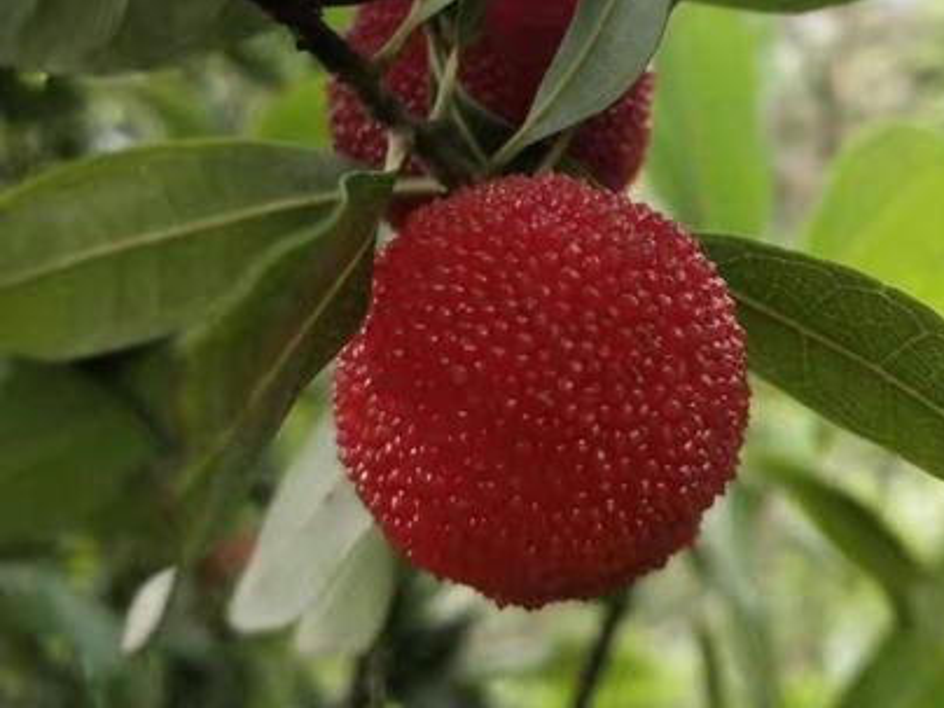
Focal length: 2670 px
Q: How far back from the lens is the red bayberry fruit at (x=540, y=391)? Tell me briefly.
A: 0.161 metres.
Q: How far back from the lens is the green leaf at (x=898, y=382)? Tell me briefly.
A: 0.175 metres.
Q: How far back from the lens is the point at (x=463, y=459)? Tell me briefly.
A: 0.162 metres.
